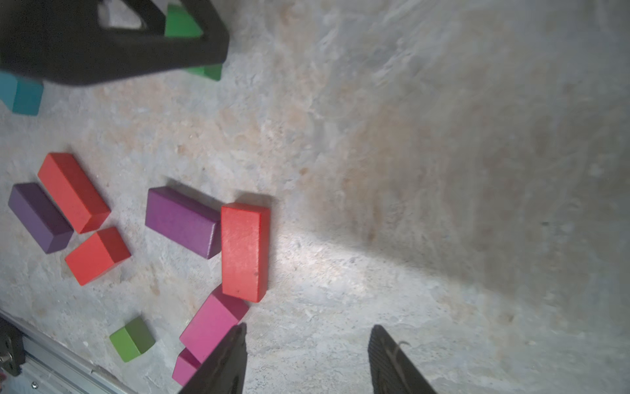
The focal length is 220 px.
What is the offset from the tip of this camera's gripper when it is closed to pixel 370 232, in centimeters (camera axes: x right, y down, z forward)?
(3.8, -3.6, 3.9)

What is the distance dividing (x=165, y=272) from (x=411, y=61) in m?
0.230

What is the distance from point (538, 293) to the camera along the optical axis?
11.4 cm

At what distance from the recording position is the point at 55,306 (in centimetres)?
25.6

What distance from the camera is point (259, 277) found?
0.148 m

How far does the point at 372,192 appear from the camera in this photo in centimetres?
13.0

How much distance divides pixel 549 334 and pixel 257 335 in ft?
0.594

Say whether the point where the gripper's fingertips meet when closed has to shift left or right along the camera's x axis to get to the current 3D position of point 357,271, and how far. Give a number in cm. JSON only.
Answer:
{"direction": "right", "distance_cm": 3.2}

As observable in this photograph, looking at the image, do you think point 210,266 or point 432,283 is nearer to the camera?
point 432,283

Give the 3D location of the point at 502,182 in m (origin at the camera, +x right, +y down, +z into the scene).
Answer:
(0.098, -0.011, 0.110)

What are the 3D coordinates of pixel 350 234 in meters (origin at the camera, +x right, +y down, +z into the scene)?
(0.028, 0.017, 0.138)

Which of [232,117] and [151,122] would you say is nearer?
[232,117]

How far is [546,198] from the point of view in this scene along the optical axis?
10.6cm

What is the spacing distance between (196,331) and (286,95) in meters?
0.176

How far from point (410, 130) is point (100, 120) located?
23.7 centimetres

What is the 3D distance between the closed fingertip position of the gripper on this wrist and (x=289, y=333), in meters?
0.082

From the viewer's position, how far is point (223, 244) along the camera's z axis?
0.493 feet

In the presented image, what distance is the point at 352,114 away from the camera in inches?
4.91

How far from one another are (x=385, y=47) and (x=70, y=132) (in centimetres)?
26.4

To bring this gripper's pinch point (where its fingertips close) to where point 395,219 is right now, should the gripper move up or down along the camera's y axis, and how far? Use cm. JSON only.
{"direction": "up", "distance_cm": 4.3}

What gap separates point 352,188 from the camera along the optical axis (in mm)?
133

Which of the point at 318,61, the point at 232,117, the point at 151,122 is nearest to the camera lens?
the point at 318,61

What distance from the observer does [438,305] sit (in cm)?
13.1

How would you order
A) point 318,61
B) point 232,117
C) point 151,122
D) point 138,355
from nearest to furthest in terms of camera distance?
point 318,61, point 232,117, point 151,122, point 138,355

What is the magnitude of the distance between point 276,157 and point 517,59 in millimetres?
128

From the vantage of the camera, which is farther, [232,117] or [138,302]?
[138,302]

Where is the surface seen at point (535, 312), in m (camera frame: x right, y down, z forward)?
(0.121, 0.052, 0.116)
